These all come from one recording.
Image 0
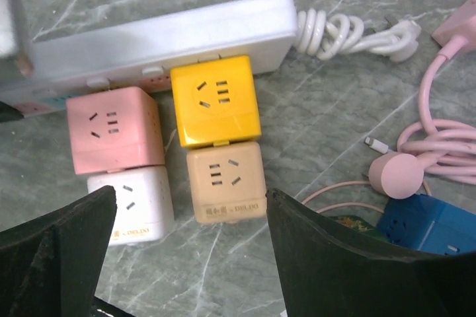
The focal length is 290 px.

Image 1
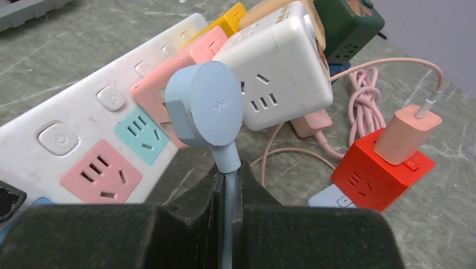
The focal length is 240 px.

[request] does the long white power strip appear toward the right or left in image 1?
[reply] left
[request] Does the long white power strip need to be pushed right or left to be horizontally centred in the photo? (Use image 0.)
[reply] right
